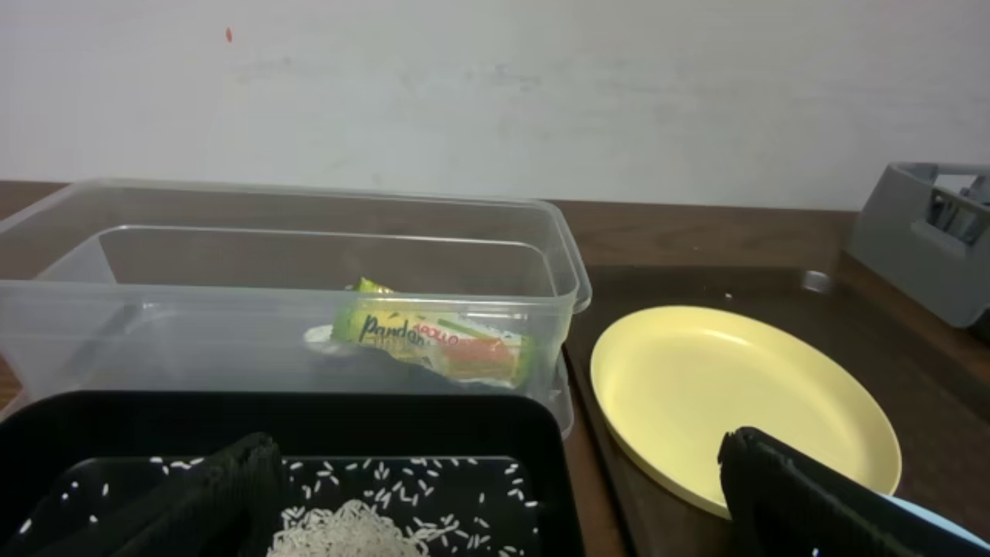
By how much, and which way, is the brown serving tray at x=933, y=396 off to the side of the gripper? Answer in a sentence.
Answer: Seen from the wrist camera, the brown serving tray at x=933, y=396 is offset from the fingertips by 31.5 centimeters to the right.
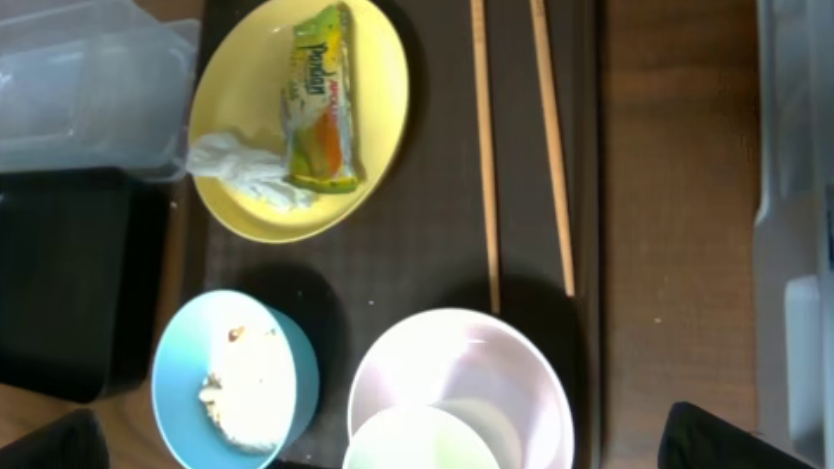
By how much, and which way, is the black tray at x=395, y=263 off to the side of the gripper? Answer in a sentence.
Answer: Seen from the wrist camera, the black tray at x=395, y=263 is offset from the fingertips by 1.3 centimeters to the right.
